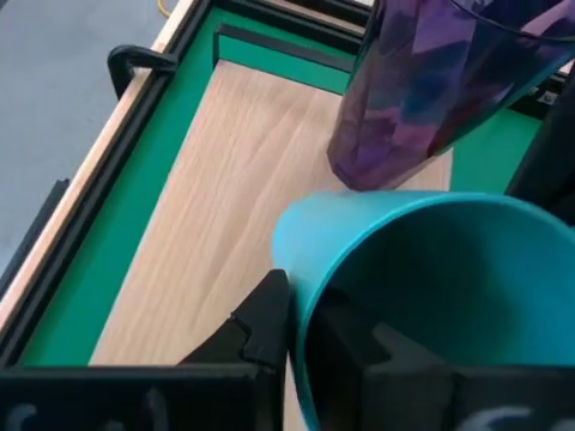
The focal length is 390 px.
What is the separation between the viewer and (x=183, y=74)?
490 millimetres

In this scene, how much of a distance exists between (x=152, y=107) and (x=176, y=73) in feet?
0.214

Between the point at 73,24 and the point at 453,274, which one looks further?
the point at 73,24

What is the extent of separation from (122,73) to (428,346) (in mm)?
445

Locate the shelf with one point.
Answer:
[231,228]

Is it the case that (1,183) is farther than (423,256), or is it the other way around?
(1,183)

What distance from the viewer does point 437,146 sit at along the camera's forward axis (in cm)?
20.7

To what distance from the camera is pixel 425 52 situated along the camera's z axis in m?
0.158

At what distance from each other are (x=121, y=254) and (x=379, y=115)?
29.6 cm

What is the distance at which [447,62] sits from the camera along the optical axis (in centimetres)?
15.5

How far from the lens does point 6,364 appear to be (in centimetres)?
32.1

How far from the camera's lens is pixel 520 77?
149 millimetres

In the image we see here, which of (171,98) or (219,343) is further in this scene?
(171,98)

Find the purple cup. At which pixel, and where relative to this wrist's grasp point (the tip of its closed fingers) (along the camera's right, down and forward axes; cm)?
[434,84], offset (5.9, -7.5, 5.7)

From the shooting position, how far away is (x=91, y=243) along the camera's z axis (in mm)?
384

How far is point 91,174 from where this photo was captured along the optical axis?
0.401 meters

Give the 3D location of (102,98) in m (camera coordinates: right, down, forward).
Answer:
(-0.650, -0.410, 1.313)

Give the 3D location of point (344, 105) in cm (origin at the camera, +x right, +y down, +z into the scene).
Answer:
(3.4, -6.7, 24.1)

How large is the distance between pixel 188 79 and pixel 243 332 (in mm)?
478
